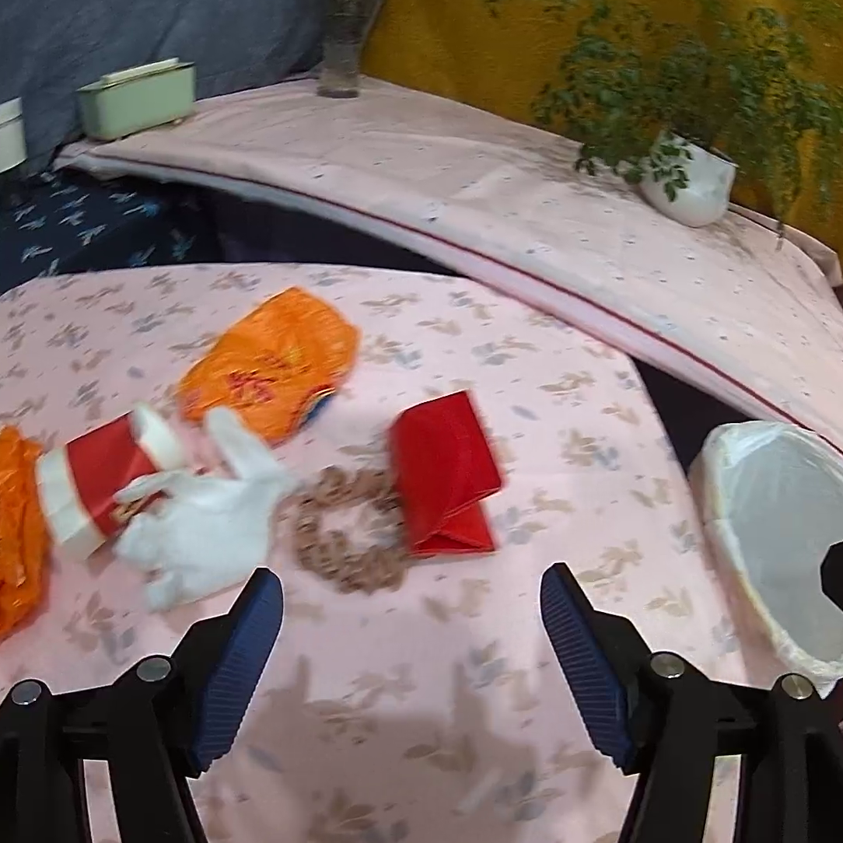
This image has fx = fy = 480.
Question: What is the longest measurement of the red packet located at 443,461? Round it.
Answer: 9 cm

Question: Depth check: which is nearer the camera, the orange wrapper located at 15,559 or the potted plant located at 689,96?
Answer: The orange wrapper

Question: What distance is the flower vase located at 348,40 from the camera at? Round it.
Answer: 76 cm

